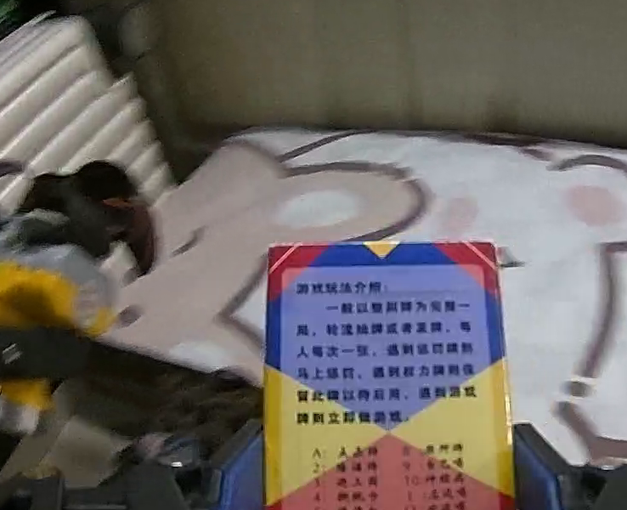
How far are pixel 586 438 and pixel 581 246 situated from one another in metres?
0.152

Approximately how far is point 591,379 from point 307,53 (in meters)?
0.387

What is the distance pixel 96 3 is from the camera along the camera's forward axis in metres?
0.630

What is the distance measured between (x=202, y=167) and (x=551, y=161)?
1.096 ft

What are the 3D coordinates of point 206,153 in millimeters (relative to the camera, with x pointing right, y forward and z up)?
(-122, 699, 114)

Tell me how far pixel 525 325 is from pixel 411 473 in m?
0.280

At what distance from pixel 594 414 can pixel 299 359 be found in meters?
0.255

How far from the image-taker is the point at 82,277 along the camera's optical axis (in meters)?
0.241

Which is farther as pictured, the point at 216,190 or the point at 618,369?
the point at 216,190

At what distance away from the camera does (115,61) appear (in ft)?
1.714

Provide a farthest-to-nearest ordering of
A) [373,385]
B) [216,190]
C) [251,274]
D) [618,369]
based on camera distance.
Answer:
[216,190] > [251,274] > [618,369] > [373,385]

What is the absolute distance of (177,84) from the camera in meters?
0.663

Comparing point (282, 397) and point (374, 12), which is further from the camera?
point (374, 12)

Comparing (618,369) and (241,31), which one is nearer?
(618,369)

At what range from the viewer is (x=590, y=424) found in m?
0.322

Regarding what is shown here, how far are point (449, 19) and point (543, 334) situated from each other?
27.2 cm

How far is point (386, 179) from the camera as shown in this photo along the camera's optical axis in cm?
52.1

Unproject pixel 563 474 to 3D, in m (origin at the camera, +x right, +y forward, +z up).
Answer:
(0.044, 0.101, -0.039)

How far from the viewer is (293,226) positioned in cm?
51.3

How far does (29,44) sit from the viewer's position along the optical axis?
474 mm

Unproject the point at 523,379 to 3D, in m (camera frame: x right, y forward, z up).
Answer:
(0.124, 0.355, -0.073)

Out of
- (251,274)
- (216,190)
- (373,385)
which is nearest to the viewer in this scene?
(373,385)

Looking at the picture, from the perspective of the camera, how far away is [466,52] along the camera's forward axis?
19.83 inches
